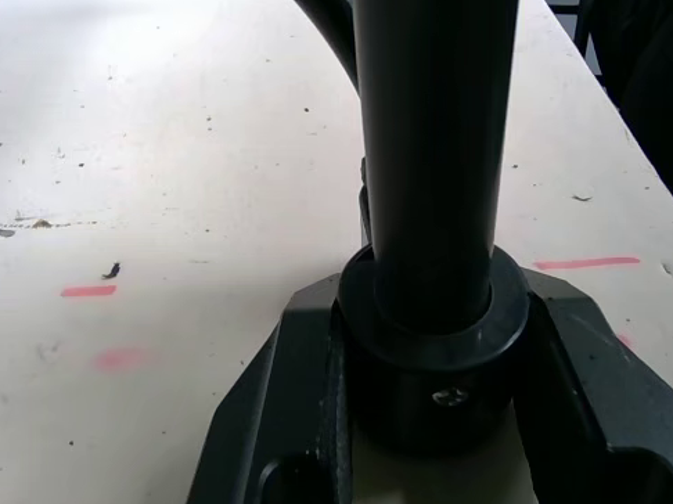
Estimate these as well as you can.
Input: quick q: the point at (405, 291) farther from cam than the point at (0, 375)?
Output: No
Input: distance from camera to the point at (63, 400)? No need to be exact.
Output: Approximately 4 inches
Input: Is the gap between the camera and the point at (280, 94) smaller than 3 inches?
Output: No
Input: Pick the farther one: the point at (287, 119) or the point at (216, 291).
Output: The point at (287, 119)
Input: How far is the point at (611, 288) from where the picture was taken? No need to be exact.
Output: Approximately 4 inches
